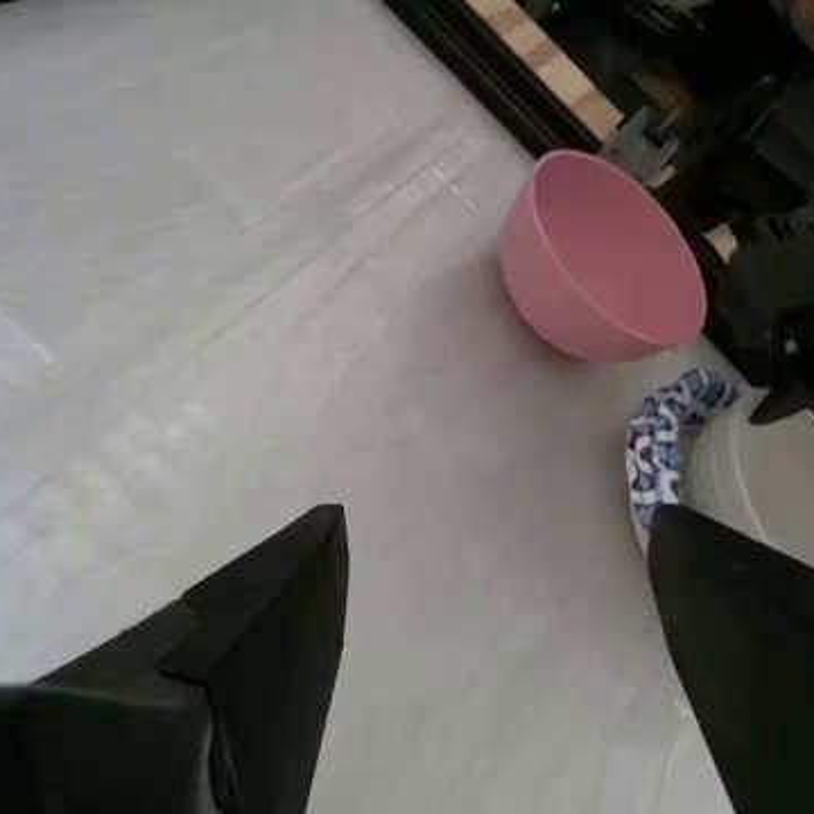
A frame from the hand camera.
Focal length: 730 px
The breadth of the pink bowl is about 14.1 centimeters.
The pink bowl is at a depth of 51.9 centimeters.
